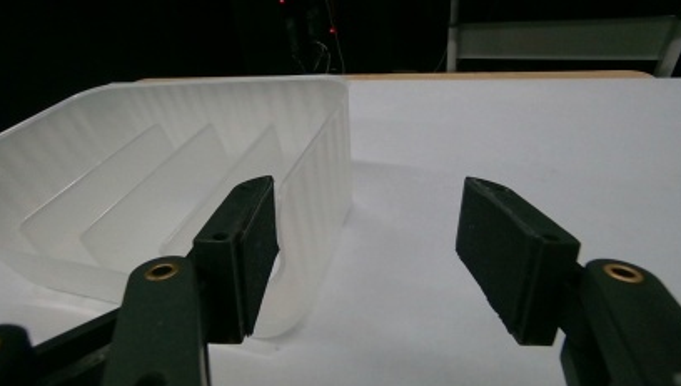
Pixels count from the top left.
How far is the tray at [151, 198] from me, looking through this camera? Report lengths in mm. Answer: about 221 millimeters
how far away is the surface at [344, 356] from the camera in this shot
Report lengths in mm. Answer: about 181 millimeters
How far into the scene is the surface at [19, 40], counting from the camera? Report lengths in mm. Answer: about 1057 millimeters
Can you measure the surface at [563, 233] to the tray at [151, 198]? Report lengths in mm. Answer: about 218 millimeters
